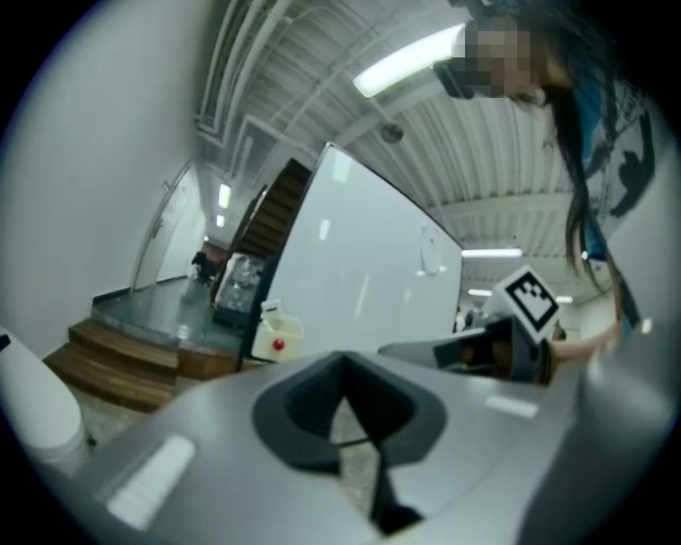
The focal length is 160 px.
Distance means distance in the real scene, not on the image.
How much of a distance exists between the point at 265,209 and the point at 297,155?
1128mm

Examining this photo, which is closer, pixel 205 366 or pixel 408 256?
pixel 408 256

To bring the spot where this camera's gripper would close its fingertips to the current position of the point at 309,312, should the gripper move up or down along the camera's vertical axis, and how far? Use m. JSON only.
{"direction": "down", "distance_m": 0.082}

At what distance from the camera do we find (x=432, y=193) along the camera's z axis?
1860 millimetres

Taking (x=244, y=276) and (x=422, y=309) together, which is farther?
(x=244, y=276)

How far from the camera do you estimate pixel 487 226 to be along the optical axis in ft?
7.280

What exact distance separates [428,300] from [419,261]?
23.4cm

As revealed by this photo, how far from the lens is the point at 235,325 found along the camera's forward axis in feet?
6.724

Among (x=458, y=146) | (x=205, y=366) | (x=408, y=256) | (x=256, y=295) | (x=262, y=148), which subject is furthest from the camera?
(x=262, y=148)

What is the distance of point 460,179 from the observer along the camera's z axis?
1651 mm

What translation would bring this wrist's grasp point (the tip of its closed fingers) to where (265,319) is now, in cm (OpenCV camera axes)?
(-20.9, 7.0, 27.7)

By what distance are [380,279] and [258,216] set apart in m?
2.735

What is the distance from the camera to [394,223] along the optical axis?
0.743m

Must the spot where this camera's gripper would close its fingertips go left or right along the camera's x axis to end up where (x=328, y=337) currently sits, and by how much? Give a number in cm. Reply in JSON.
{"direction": "left", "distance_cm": 5.8}

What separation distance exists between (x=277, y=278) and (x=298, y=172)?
2.294 metres

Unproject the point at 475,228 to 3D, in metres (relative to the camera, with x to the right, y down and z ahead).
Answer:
(2.489, -0.835, 2.425)

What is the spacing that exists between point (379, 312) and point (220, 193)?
4053mm

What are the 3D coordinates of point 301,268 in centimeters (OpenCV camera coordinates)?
(-13.5, -1.4, 52.6)

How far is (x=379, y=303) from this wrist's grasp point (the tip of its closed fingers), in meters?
0.587

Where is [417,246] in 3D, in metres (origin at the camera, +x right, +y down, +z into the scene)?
(0.413, -0.145, 0.819)

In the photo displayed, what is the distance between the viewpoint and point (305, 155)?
1.751 metres

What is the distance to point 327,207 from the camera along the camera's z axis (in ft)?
1.916

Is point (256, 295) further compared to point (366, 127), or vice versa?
point (366, 127)

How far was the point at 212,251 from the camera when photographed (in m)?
4.488

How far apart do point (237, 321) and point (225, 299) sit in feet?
1.281

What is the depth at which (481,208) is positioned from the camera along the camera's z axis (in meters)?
1.750

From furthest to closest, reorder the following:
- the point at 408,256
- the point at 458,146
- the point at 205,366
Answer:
the point at 458,146 > the point at 205,366 > the point at 408,256
